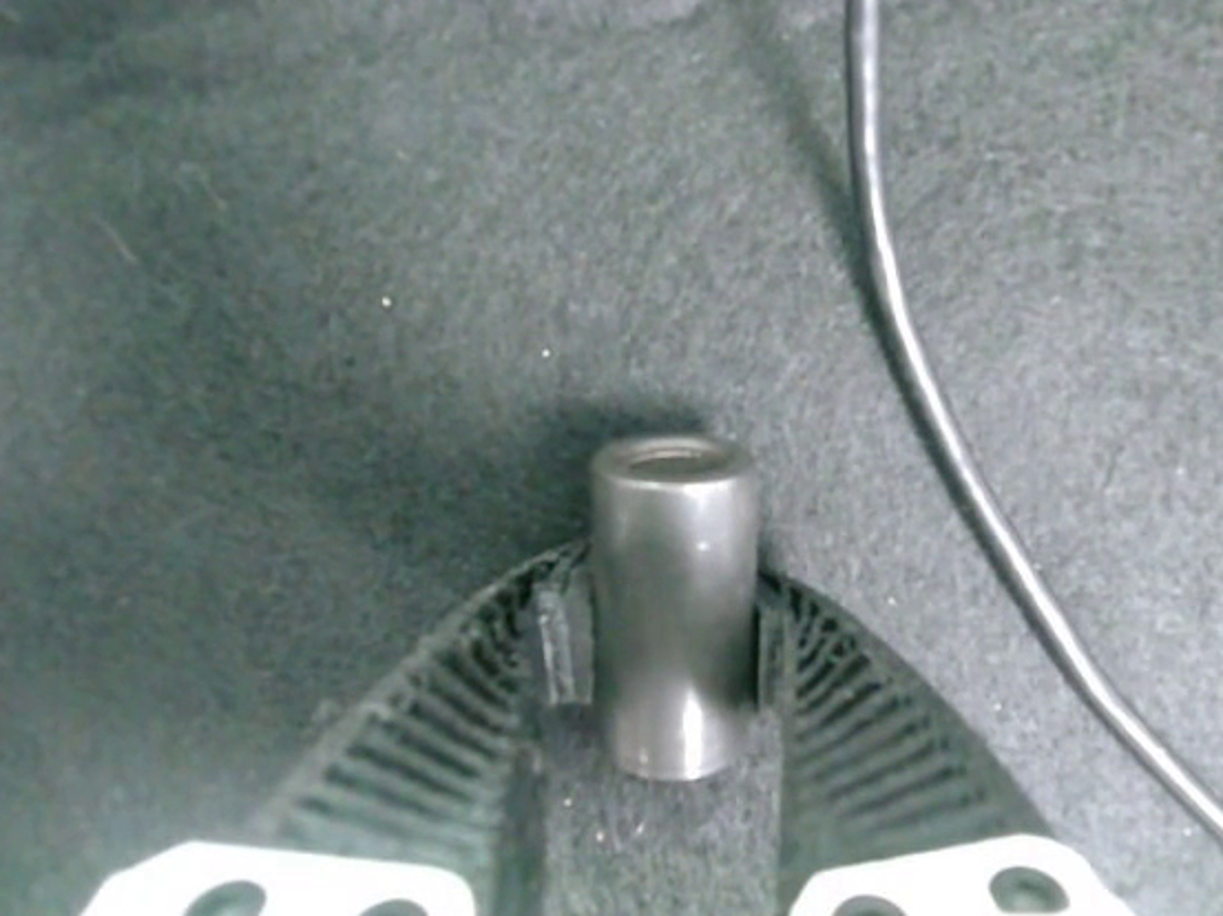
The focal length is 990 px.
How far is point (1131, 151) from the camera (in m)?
0.121
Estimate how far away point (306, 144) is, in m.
0.123
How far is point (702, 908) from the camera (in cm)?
13.1
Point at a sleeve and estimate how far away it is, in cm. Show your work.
Pixel: (673, 585)
Opposite edges: (668, 780), (677, 437)
Apparent size = √((677 − 668)² + (780 − 437)²) = 343 px
True size ≈ 3.9 cm
Distance from the camera = focal length × true size / apparent size = 990 × 3.9 / 343 = 11.3 cm
